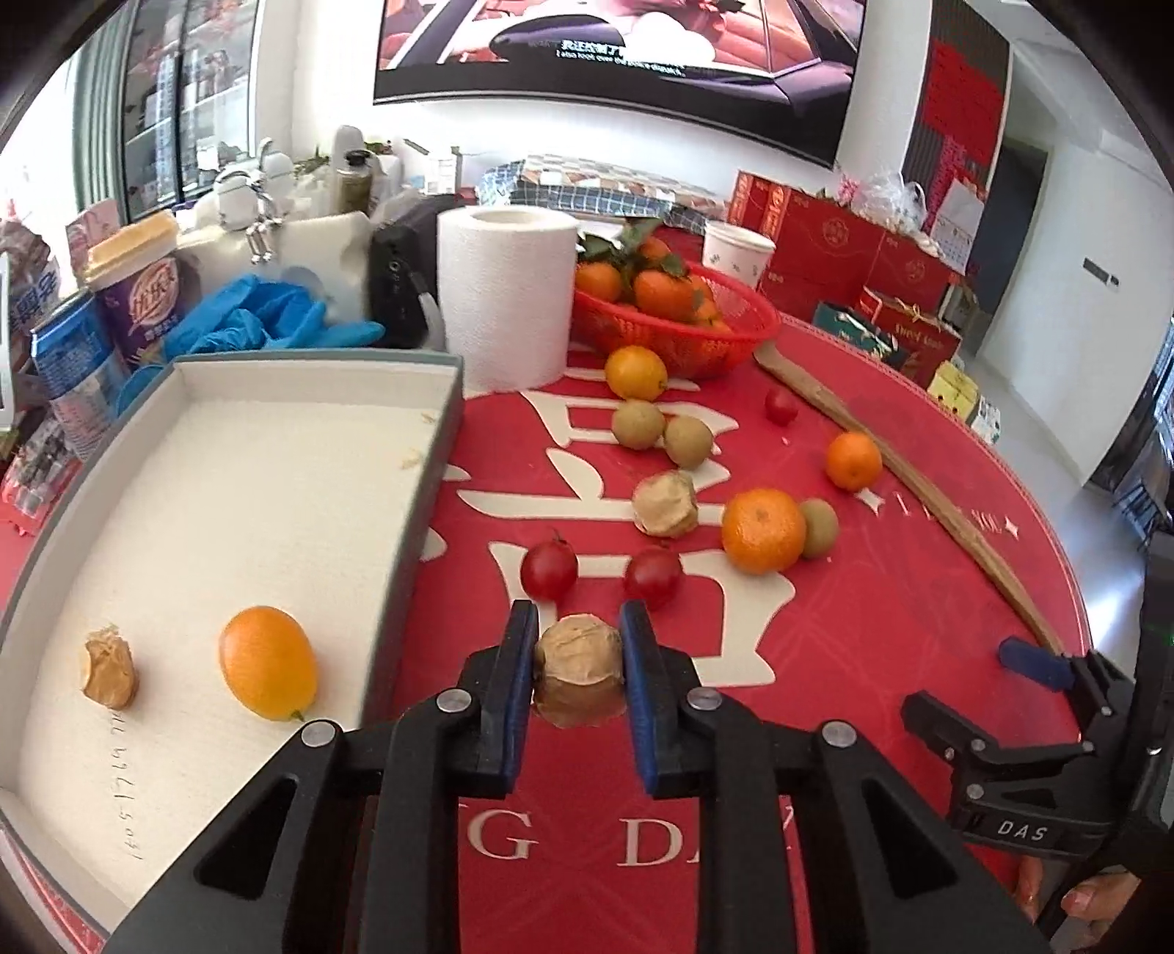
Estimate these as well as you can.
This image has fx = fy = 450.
### Give the 3D distance separating the smaller orange seen at (853, 465) and the red tomato seen at (548, 564). I need it in cm. Use a full sentence.
distance from the smaller orange seen at (853, 465) to the red tomato seen at (548, 564) is roughly 18.3 centimeters

### Between the white tray and the red tomato seen at (548, 564), which is nearer the lens? Use a full sentence.
Of the red tomato seen at (548, 564) and the white tray, the shallower in depth is the red tomato.

### I'm curious how wide the red tomato seen at (548, 564) is. I need it in cm. Use a full sentence.
The true width of the red tomato seen at (548, 564) is 2.2 centimeters.

### How far back from the lens is the paper towel roll (cm)? Use a full sentence.
The paper towel roll appears at a camera distance of 20.2 centimeters.

### Give the depth of the smaller orange seen at (853, 465) relative to the camera. I need it in cm. Use a full sentence.
The depth of the smaller orange seen at (853, 465) is 22.0 centimeters.

### What's the as-the-crow-flies distance from the white tray seen at (283, 481) to the paper towel roll seen at (503, 263) (cm)? Use a full sentence.
Measured point to point, the white tray seen at (283, 481) and the paper towel roll seen at (503, 263) are 15.4 centimeters apart.

